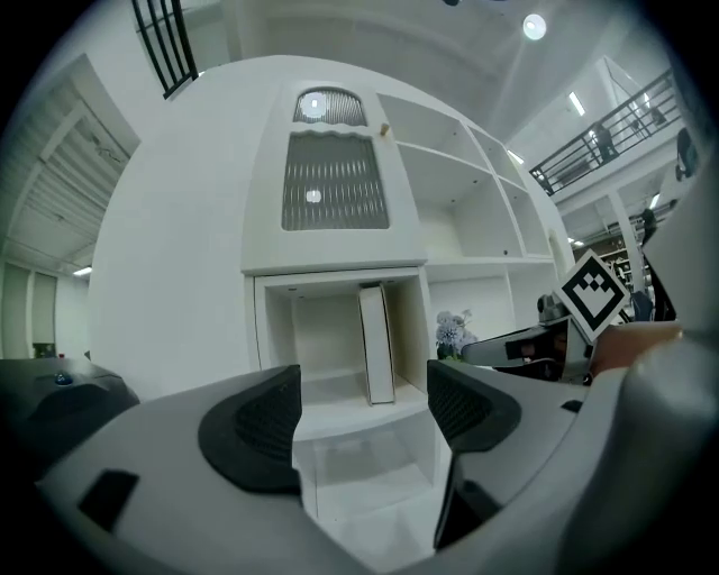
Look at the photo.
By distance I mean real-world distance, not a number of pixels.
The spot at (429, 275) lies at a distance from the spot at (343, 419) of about 35.7 centimetres.
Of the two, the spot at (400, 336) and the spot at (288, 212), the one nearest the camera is the spot at (288, 212).
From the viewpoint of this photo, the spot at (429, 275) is 40.2 centimetres away.
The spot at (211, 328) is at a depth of 36.0 centimetres.
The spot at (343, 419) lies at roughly 23.8 centimetres from the camera.
